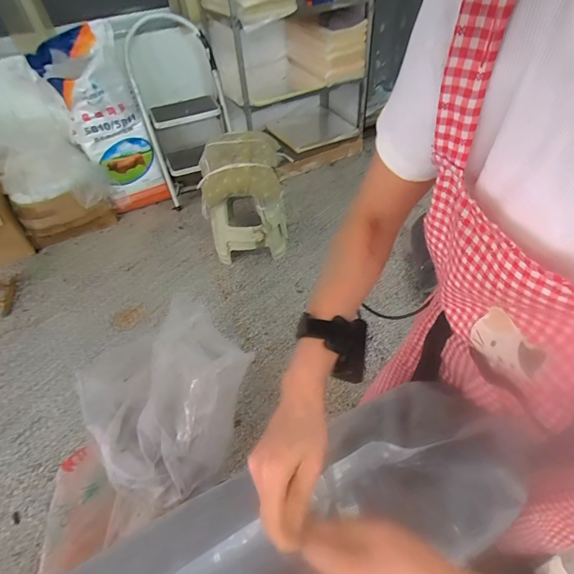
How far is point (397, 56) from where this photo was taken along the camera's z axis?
2.398m

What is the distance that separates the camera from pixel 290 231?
1.960m

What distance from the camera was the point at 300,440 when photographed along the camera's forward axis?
0.318 m

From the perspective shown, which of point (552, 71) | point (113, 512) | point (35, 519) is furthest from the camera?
point (35, 519)

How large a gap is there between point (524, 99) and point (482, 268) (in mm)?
104

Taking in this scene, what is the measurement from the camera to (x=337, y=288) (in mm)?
378

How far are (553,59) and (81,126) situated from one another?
2.296m

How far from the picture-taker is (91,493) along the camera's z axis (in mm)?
1058

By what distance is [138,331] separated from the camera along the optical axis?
159.2cm

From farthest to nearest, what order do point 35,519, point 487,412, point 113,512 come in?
point 35,519 > point 113,512 > point 487,412

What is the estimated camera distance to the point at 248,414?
50.79 inches

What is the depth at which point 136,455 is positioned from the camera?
1.013 m

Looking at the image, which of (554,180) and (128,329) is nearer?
(554,180)

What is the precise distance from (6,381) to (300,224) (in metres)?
1.507

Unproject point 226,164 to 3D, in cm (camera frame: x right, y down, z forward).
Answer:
(-25.0, -50.3, 148.1)

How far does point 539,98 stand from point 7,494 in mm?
1605

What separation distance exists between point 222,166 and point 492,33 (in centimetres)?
138.5

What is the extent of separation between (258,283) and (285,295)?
148 millimetres

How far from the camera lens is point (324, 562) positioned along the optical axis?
28.5cm

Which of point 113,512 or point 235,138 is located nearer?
point 113,512

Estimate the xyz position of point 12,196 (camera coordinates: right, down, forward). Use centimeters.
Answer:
(-140.3, -46.3, 184.0)

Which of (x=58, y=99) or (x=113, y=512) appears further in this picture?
(x=58, y=99)

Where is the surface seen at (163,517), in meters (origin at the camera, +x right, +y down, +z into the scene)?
(-0.143, 0.268, 0.417)
